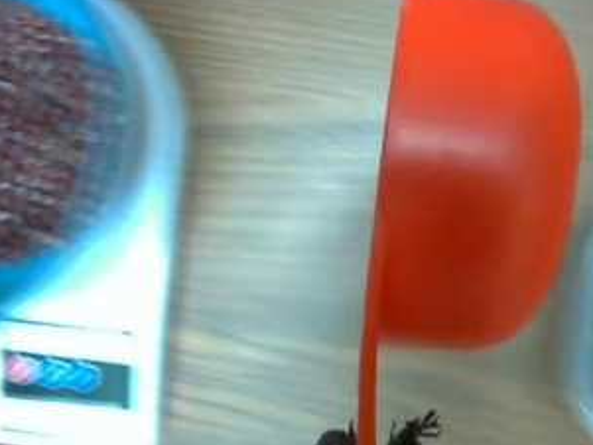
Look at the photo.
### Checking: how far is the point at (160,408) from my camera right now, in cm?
Depth: 32 centimeters.

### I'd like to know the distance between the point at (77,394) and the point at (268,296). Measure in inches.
Best guess: 4 inches.

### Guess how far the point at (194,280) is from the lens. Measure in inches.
13 inches or so.

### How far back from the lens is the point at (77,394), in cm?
It's about 31 centimeters away.

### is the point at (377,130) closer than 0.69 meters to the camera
yes

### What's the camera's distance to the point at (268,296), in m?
Depth: 0.32 meters.

